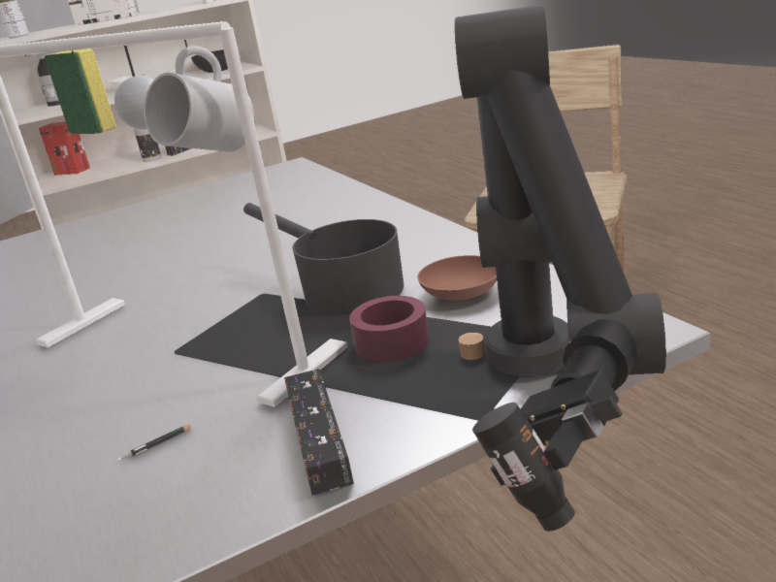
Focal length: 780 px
Q: what is distance between the bowl located at (x=457, y=277) and the cylinder located at (x=471, y=345)
[m]
A: around 0.258 m
Q: what is distance between the spot at pixel (x=609, y=167) and the spot at pixel (x=481, y=68)
[m]
A: around 3.389 m
Q: what is distance between the spot at pixel (x=180, y=567) and the mug located at (x=206, y=109)
[m]
A: around 0.500 m
Q: what is distance between the spot at pixel (x=548, y=111) and the spot at pixel (x=256, y=212)
[m]
A: around 0.692 m
